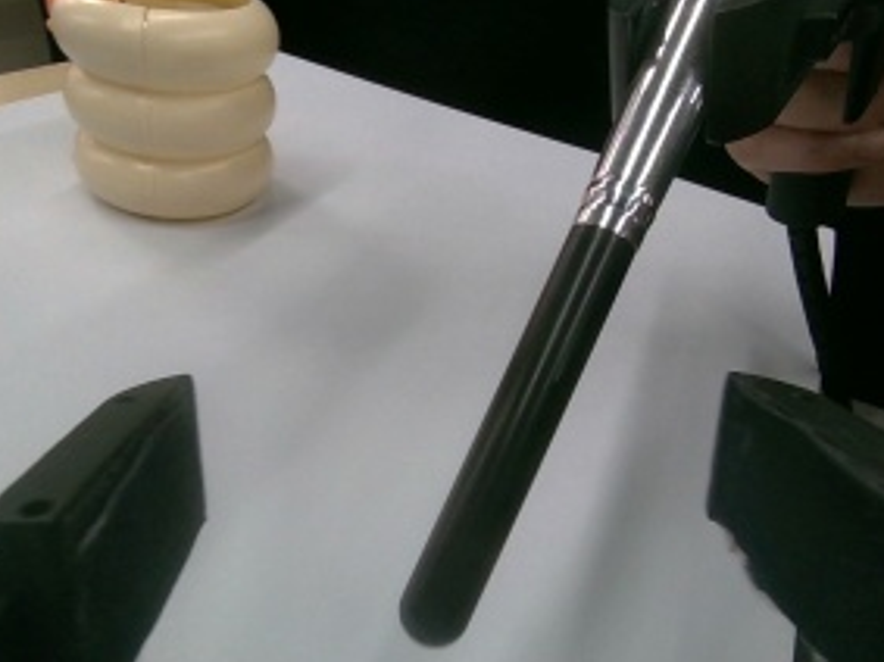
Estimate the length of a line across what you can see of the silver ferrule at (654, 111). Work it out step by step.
Actual size ~ 1.3 cm
Endpoints: (629, 100), (694, 129)
Size in the image = sqrt((694 - 629)**2 + (129 - 100)**2) = 71 px
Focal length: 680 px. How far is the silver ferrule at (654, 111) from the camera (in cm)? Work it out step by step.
Depth = focal length * actual size / size in the image = 680 * 1.3 / 71 = 12.5 cm
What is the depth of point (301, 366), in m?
0.273
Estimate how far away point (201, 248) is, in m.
0.332
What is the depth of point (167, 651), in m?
0.176
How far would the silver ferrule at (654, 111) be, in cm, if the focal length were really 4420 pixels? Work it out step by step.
Depth = focal length * actual size / size in the image = 4420 * 1.3 / 71 = 80.9 cm
